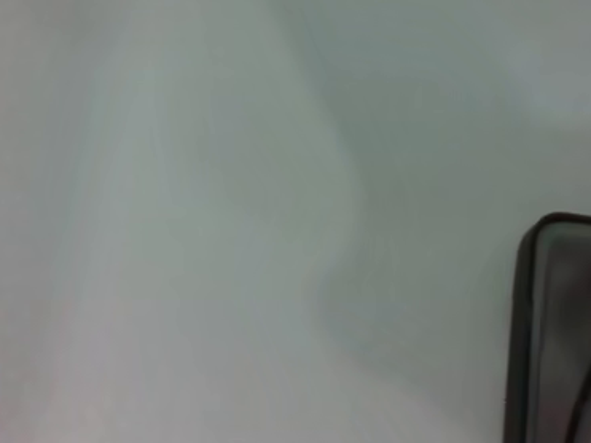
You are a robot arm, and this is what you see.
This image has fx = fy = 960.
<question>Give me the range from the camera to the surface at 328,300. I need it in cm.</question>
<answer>25</answer>
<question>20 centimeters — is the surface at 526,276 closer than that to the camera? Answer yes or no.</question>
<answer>No.</answer>
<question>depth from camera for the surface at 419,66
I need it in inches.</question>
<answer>10</answer>
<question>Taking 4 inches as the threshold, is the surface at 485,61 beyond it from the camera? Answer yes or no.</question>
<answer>Yes.</answer>
